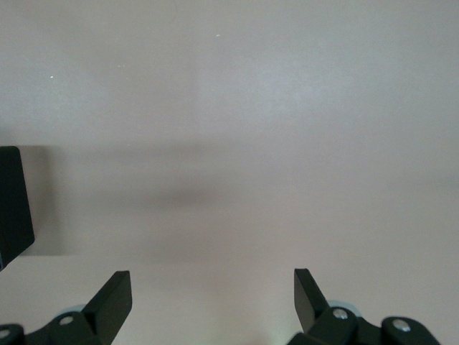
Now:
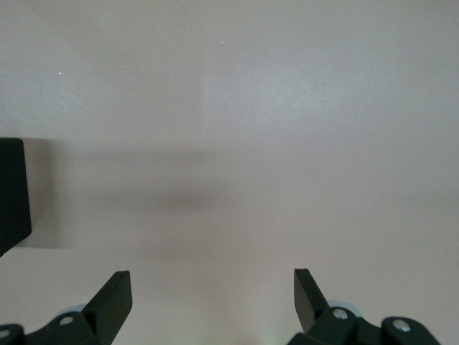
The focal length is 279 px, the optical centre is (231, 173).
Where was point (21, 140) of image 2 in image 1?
[17, 148]
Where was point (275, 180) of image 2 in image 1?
[278, 174]
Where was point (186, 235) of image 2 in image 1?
[190, 235]
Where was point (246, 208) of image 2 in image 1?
[250, 204]
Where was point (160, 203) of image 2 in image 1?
[162, 204]
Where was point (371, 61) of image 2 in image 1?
[373, 46]
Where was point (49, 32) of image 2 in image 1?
[38, 35]
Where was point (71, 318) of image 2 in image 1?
on the gripper
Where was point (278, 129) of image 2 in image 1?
[279, 122]
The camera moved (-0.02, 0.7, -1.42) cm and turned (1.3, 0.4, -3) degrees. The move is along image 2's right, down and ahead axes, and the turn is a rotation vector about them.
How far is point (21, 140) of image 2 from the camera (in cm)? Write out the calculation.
Match in image 1: (17, 148)
Lens distortion: small
With the camera's turn undone = (17, 148) rotated by (-1.3, -0.4, 3) degrees = (16, 143)
Disparity in x = 16 - 21 = -5 px, too small to triangulate
Estimated depth ~ 59.0 cm
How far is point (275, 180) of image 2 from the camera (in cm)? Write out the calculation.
Match in image 1: (278, 174)
Lens distortion: small
With the camera's turn undone = (278, 174) rotated by (-1.3, -0.4, 3) degrees = (276, 183)
Disparity in y = 183 - 180 = 3 px, too small to triangulate
Estimated depth ~ 60.2 cm
